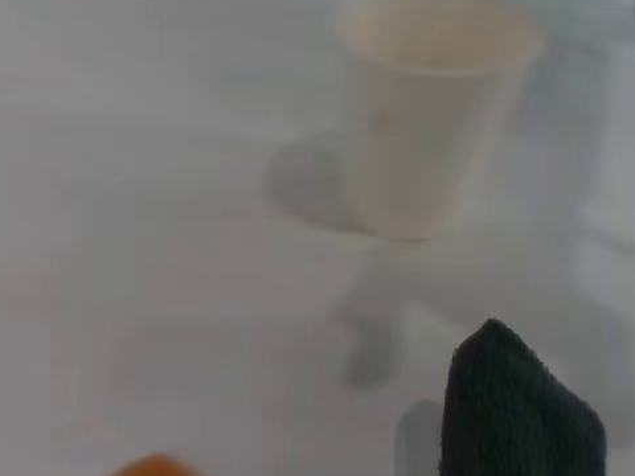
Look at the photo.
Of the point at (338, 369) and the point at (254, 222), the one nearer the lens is the point at (338, 369).
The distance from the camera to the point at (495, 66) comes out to 284 mm.
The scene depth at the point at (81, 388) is 259 mm.
